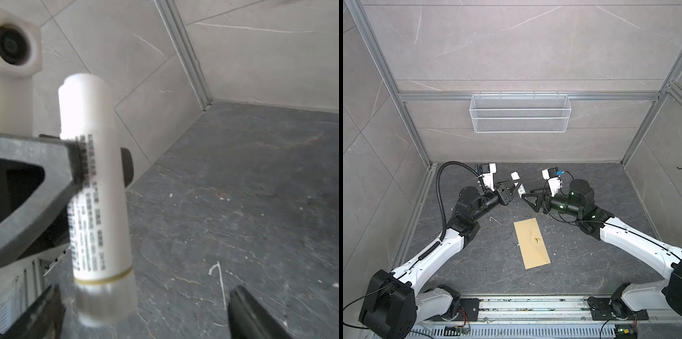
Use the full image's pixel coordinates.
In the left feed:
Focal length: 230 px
closer one? the spot at column 137, row 24 / the white glue stick at column 96, row 189 white glue stick at column 96, row 189
Estimate the real-world distance between the white glue stick at column 96, row 189 and the spot at column 125, row 221. Answer in centimeters. Just the number. 1.8
Say the depth of the spot at column 108, row 152. Answer in centimeters. Just the number. 9.1
Give an estimate of the distance between the spot at column 315, row 288 and the spot at column 137, row 24. Answer in centimeters. Just the number. 67.6
Can you estimate how far the spot at column 277, row 83 is from the spot at column 80, row 108 in centimeters? Just the number. 60.8
Quick sanity check: the spot at column 277, row 83 more than 90 centimetres out from the camera? Return a boolean. false
How much extra depth does the spot at column 335, row 252 have over the spot at column 125, row 221 in centimeters? Just the number. 25.0
I'd like the distance from the camera to the spot at column 80, row 108. Answer in centimeters. Just the number. 8.9
